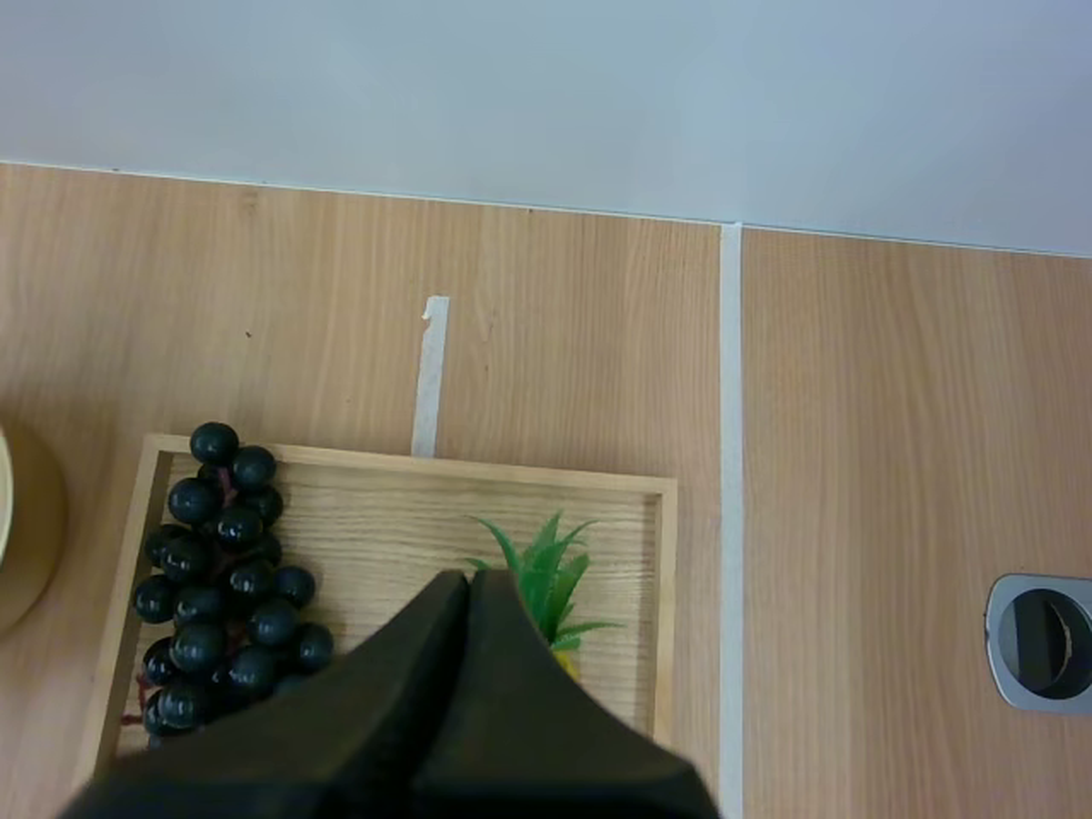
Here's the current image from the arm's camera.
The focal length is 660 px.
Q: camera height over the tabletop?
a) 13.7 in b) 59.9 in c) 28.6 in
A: a) 13.7 in
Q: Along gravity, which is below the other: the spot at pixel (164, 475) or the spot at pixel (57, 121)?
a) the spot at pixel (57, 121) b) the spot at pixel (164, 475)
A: b) the spot at pixel (164, 475)
